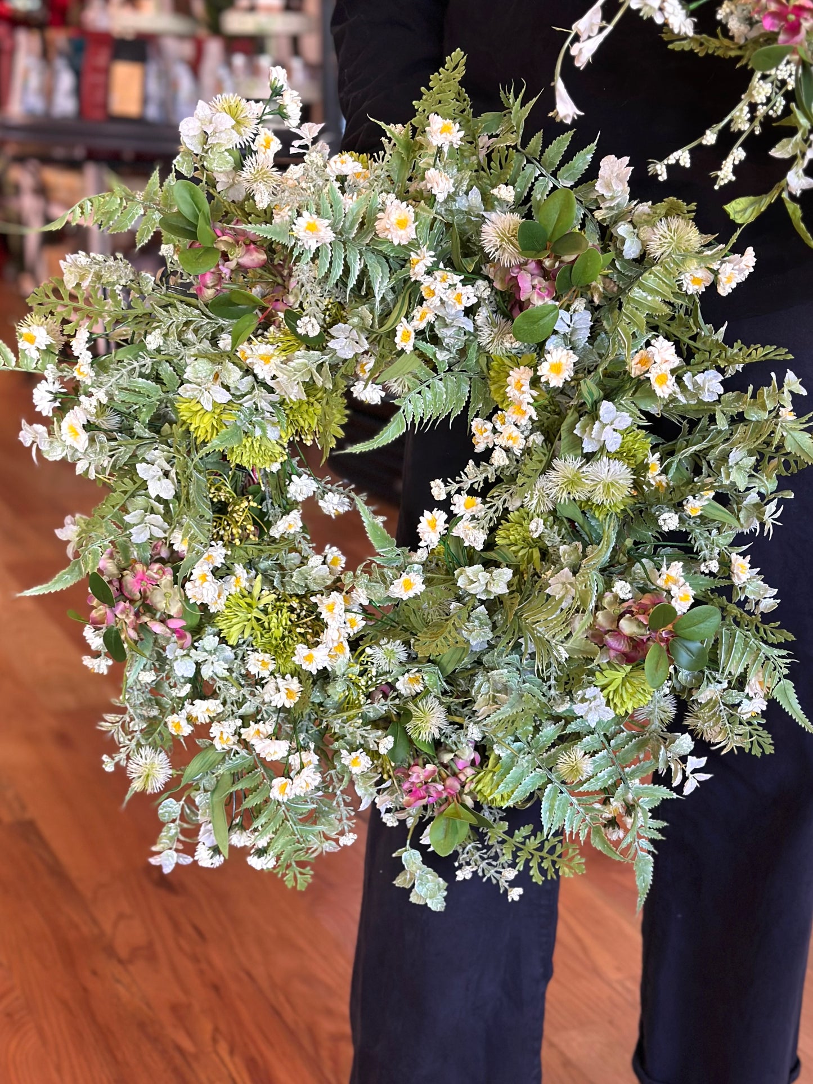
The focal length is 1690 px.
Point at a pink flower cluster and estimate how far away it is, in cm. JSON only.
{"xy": [141, 599], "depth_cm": 137.6}
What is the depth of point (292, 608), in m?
1.392
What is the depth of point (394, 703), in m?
1.385
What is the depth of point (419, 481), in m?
1.427
